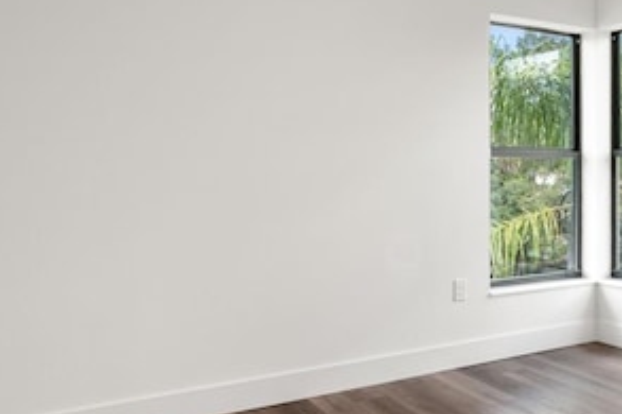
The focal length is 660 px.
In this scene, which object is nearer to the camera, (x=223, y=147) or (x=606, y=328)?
(x=223, y=147)

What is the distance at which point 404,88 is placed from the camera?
3.55m

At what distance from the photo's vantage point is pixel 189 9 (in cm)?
310

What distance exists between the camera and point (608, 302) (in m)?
4.06

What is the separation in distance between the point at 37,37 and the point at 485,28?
2.30m

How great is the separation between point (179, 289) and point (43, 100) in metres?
0.97

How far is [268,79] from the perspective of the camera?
3254 mm

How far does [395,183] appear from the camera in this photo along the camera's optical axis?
355cm

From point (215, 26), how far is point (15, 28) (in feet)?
2.57

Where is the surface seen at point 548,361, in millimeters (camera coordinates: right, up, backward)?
(1396, -912, -3754)

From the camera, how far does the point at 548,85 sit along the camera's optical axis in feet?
13.5

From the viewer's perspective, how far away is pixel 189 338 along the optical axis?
3177mm

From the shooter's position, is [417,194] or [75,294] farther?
[417,194]

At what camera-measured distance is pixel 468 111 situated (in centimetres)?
373

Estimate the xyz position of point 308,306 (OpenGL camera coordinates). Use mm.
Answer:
(9, -491, -3387)

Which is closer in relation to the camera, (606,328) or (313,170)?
(313,170)

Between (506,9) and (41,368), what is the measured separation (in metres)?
3.01

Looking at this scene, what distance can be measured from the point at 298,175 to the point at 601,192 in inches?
82.4

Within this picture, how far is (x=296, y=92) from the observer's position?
3.31 meters

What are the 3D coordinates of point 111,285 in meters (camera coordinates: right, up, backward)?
(-0.82, -0.32, -3.05)

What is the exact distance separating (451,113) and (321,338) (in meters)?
1.42
